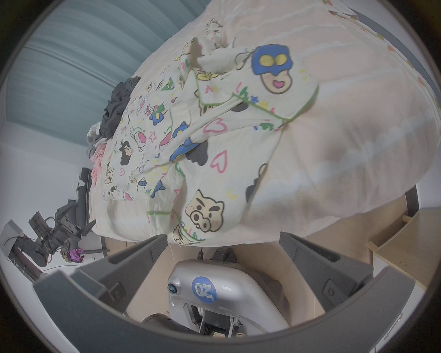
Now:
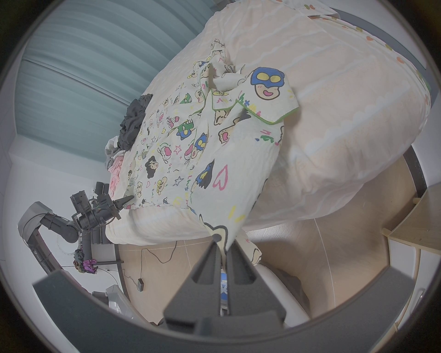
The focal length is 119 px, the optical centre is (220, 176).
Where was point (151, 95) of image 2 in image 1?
[138, 78]
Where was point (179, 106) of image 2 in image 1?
[160, 92]
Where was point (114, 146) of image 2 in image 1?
[96, 133]
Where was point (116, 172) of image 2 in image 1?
[98, 161]
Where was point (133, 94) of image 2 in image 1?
[125, 78]
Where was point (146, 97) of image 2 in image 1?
[133, 80]
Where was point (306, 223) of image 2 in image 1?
hidden
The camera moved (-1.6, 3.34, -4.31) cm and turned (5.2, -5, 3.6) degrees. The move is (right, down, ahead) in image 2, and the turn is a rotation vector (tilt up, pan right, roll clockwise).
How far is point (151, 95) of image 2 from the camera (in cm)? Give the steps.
Same point in image 1: (138, 78)
Lens distortion: too large to triangulate
Depth ~ 64.6 cm
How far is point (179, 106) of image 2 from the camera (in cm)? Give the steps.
Same point in image 1: (160, 92)
Lens distortion: too large to triangulate
Depth ~ 28.5 cm
